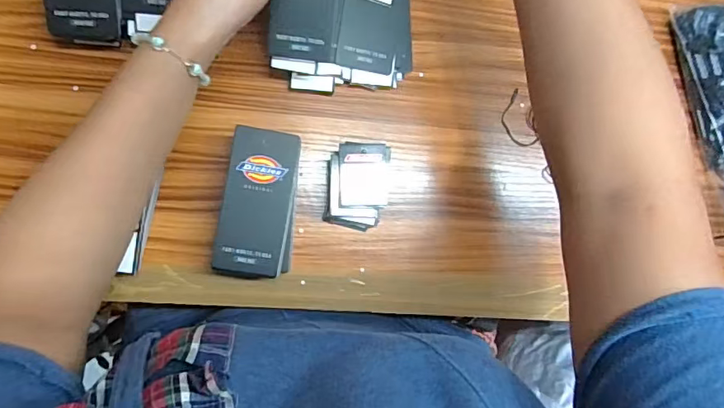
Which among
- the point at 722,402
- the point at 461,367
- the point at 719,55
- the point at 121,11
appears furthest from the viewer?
the point at 719,55

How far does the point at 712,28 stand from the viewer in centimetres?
43.6

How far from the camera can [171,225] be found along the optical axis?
15.44 inches

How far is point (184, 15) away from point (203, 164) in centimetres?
13.4

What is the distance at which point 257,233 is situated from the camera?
0.37 metres

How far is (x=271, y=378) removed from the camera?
238 millimetres

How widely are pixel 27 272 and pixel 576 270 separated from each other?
319mm

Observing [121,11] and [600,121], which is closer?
[600,121]

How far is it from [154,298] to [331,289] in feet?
0.47

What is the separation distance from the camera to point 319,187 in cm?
40.9

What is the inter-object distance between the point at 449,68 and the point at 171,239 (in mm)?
278

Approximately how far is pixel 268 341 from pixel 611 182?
20.8 centimetres

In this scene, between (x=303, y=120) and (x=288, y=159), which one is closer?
(x=288, y=159)

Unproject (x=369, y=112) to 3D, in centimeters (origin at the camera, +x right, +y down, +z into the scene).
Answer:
(0.6, -7.9, 41.8)

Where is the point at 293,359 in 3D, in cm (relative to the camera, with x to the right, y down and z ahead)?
(-3.6, 8.2, 25.4)

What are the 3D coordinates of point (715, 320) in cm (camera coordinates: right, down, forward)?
(15.7, 5.2, 21.4)

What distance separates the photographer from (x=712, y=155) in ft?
1.49

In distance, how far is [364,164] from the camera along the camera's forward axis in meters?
0.39

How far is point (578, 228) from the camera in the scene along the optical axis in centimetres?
28.5

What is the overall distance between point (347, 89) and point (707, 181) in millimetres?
352

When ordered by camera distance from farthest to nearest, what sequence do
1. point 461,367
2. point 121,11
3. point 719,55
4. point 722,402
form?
point 719,55
point 121,11
point 461,367
point 722,402

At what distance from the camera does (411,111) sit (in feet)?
1.39
